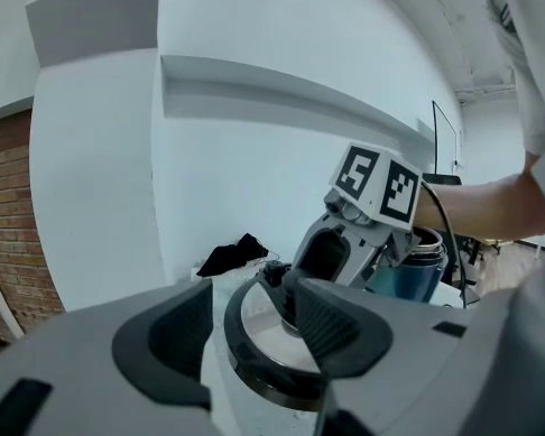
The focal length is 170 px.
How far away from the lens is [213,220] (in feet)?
2.136

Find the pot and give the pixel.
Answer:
[416,269]

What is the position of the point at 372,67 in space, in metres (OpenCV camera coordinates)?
(0.592, -0.816, 0.663)

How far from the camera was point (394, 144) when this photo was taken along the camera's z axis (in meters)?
1.132

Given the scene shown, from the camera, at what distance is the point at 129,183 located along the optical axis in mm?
336

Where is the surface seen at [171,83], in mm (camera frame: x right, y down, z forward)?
(-365, -487, 434)

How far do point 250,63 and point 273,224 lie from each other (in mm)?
650

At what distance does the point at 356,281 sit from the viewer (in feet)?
0.539

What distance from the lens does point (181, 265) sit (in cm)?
63.1

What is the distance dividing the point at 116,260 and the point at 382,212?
59.2cm

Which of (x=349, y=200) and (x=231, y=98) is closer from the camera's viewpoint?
(x=349, y=200)

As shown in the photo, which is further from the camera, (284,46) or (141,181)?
(284,46)

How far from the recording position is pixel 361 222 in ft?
0.569

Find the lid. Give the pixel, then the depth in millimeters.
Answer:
(273, 344), 165 millimeters

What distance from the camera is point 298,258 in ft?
0.806

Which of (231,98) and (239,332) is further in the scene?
(231,98)

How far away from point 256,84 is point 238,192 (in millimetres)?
451

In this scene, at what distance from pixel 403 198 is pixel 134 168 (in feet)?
1.711

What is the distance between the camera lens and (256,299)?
23.0 centimetres
